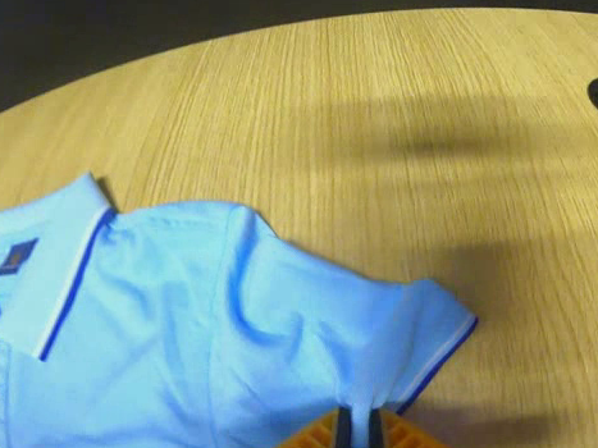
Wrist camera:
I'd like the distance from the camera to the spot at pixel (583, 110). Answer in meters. I'd say 0.189 meters.
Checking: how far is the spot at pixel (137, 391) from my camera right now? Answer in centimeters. That's 16.1 centimeters.
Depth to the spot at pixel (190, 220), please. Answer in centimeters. The spot at pixel (190, 220) sits about 20.4 centimeters away.
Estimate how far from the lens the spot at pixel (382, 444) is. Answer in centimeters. Approximately 10.3 centimeters.
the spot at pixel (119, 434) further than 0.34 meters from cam nope
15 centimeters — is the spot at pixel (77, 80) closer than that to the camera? nope
